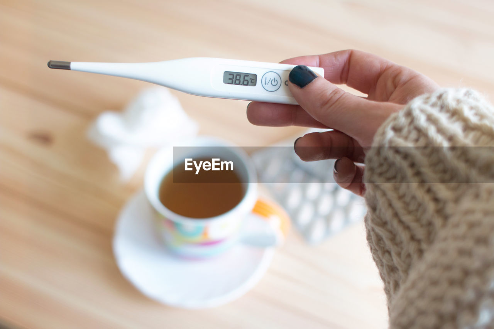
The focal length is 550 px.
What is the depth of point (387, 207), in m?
0.267
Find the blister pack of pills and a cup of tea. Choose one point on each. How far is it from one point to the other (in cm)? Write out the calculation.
Blister pack of pills: at (307, 193), depth: about 40.3 cm
Cup of tea: at (209, 200), depth: about 38.1 cm
Difference across the image: about 7.1 cm
Depth difference = 40.3 - 38.1 = 2.2 cm
Straight-line distance = sqrt(difference across the image^2 + depth difference^2) = sqrt(7.1^2 + 2.2^2) = 7.4 cm
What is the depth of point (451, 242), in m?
0.237
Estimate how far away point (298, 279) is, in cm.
37.8
